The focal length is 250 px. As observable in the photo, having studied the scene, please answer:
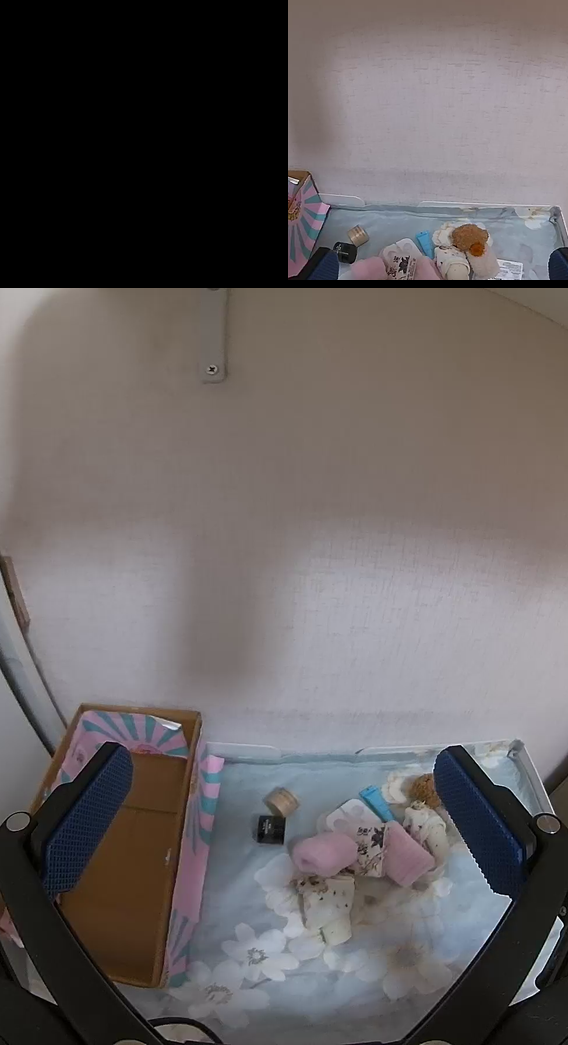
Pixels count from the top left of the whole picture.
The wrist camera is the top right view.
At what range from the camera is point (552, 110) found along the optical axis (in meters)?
0.290

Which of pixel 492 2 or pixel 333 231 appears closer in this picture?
pixel 492 2

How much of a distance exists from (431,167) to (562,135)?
0.190 m

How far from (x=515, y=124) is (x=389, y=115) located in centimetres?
16.3

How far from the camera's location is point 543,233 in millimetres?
365

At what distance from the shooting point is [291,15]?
259 millimetres

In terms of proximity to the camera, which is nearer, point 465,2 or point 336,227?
point 465,2

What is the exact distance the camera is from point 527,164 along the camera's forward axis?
0.335 metres

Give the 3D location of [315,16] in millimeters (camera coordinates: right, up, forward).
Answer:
(-138, 155, 260)

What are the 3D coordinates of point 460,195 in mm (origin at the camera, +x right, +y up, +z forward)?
(50, -86, 382)

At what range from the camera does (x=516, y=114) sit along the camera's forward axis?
11.85 inches

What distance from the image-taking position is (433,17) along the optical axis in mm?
253

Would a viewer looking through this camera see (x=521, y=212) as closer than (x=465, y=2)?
No

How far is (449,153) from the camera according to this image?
0.342 meters

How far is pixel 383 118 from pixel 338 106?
65 mm

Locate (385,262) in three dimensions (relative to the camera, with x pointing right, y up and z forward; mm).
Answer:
(-67, -183, 342)

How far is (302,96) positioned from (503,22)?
0.276 metres

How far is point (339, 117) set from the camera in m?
0.334

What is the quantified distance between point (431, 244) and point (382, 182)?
126 millimetres

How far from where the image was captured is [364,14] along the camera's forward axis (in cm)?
25.8

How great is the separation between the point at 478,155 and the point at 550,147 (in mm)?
102
